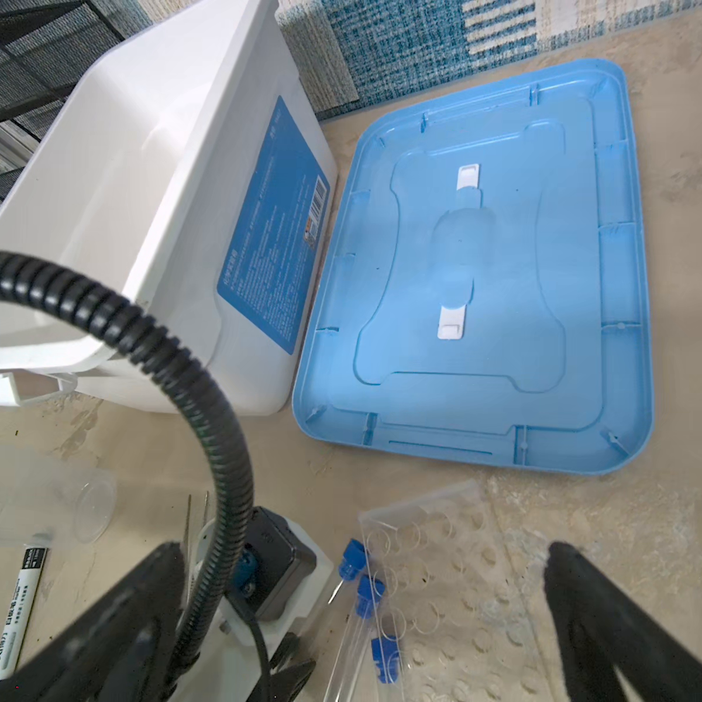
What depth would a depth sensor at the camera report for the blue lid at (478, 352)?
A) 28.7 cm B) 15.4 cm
A
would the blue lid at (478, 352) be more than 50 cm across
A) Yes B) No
B
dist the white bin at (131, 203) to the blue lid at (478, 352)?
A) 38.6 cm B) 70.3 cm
A
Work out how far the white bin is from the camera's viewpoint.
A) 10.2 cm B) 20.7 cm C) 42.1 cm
C
